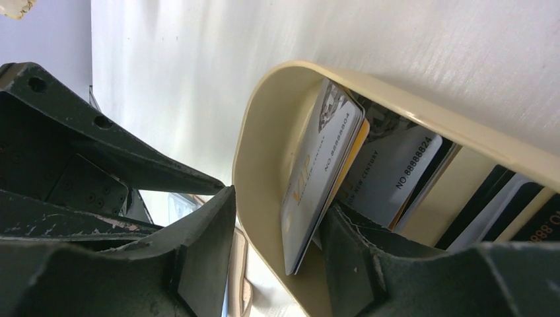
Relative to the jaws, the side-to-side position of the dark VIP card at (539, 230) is 82mm to the right.
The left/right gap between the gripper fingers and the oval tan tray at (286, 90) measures 6mm to the right.
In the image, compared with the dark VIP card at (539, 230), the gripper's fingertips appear higher.
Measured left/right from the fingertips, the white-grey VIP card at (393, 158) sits 49mm to the right.
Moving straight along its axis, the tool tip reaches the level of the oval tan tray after 35mm.
